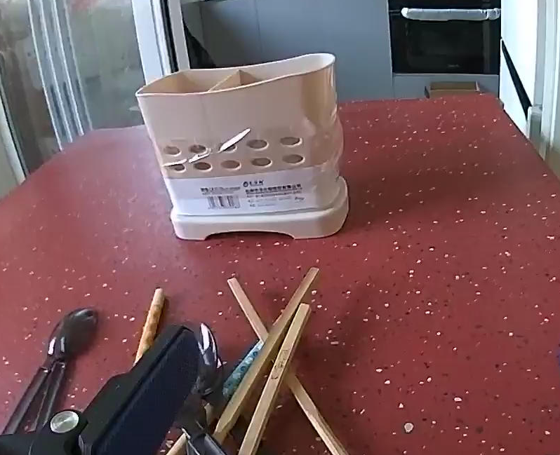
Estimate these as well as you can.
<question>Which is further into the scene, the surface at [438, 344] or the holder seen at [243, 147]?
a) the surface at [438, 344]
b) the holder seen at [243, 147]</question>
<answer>b) the holder seen at [243, 147]</answer>
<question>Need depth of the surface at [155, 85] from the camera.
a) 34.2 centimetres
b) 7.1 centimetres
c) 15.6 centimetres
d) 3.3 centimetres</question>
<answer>a) 34.2 centimetres</answer>
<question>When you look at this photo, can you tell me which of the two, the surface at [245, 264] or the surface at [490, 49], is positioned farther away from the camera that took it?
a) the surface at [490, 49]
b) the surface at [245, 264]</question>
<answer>a) the surface at [490, 49]</answer>
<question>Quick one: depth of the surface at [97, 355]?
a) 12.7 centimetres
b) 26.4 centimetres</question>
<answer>b) 26.4 centimetres</answer>
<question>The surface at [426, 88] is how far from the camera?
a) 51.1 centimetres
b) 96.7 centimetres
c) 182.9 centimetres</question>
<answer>c) 182.9 centimetres</answer>
